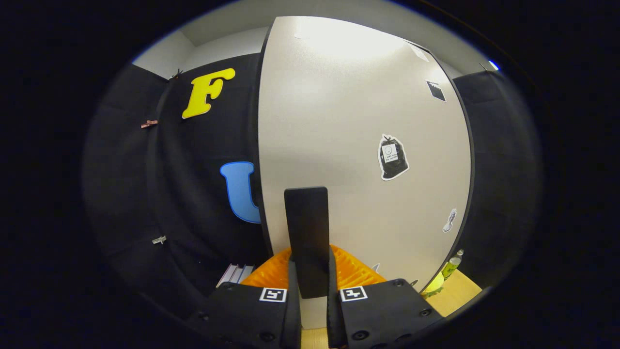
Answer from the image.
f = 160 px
Operator: Distance, the surface at (196, 154) to the surface at (202, 201)?
Robot: 249 millimeters
Operator: How far is the surface at (246, 247) from where the picture was taken?
Robot: 631 millimeters
Operator: distance camera the surface at (215, 181)
Robot: 595 millimeters
Operator: Estimate how far from the lens the surface at (220, 263) is.
Robot: 584 millimeters
Operator: Could you check if the surface at (196, 154) is closer to the camera than 1000 millimeters?
Robot: Yep
Operator: what depth is the surface at (234, 197) at
Robot: 610 millimeters
Operator: Tell me how far into the scene the surface at (202, 201) sits, measured from the camera.
Robot: 588 millimeters
Operator: i need the depth for the surface at (230, 226)
Robot: 617 millimeters
